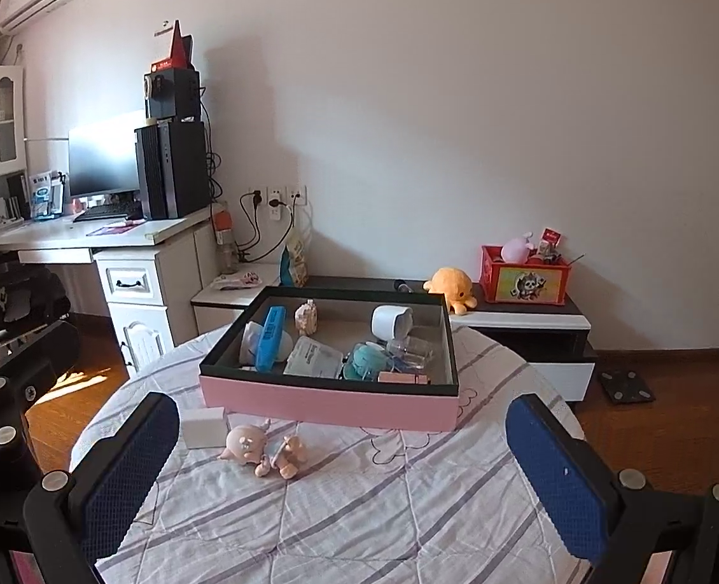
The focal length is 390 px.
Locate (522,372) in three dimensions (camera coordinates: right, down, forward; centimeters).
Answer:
(21.6, 10.7, 48.3)

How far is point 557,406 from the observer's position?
41.3 cm

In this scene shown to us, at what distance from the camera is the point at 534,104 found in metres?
1.343

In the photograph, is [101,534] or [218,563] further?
[218,563]

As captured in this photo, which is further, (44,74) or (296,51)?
(44,74)

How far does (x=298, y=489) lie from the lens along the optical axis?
1.057 feet

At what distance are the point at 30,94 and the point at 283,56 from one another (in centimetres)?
172.4

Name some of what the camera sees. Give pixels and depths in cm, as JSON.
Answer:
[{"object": "red toy box", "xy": [529, 284], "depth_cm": 139.1}, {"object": "striped round table", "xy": [347, 551], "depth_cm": 26.0}, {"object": "white block", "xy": [205, 427], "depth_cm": 35.7}, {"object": "blue case", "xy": [271, 338], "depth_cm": 47.1}, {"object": "white cup", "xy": [390, 322], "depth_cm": 54.3}, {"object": "desk", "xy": [93, 233], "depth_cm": 126.8}]

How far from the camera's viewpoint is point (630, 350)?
165.9 centimetres

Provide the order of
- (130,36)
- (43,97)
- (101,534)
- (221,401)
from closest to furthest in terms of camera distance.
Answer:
(101,534) < (221,401) < (130,36) < (43,97)

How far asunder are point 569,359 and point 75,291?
2678 mm

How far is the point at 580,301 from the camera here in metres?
1.609

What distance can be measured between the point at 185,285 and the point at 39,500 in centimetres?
143.3

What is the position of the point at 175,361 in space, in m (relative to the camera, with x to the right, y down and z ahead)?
(-0.259, 0.099, 0.505)

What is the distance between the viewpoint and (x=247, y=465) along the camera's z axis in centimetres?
34.5

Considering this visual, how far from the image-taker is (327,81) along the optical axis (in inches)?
55.62

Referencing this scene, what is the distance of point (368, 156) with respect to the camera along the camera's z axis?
150.4 cm

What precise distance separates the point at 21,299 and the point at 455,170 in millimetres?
2047
